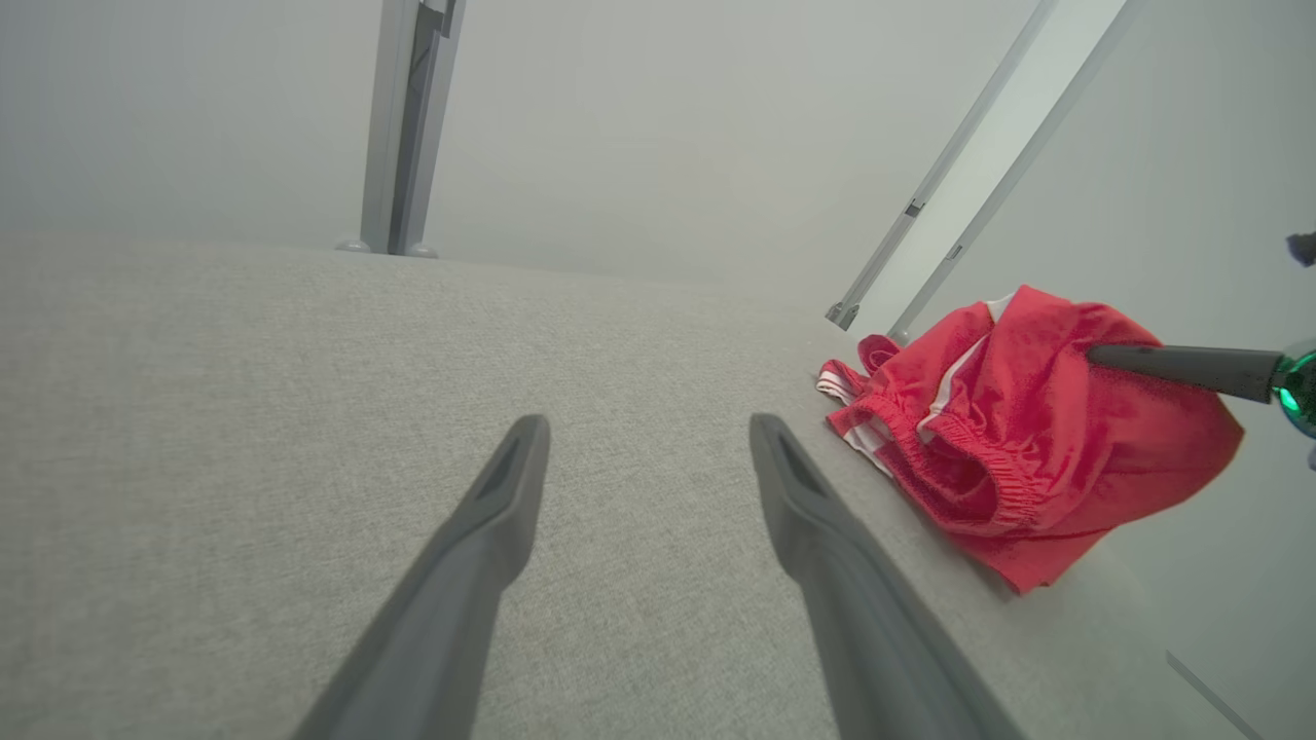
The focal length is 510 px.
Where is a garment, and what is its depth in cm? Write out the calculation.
Position in the image: (1017, 433)
Opposite edges: (929, 518), (1121, 313)
Span in the image = √((1121 − 929)² + (518 − 313)²) = 281 px
True span ≈ 16.0 cm
Depth = focal length × true span / span in the image = 510 × 16.0 / 281 = 29.0 cm
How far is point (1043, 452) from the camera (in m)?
0.271
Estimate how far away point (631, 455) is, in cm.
23.6
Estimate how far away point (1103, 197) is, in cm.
83.8
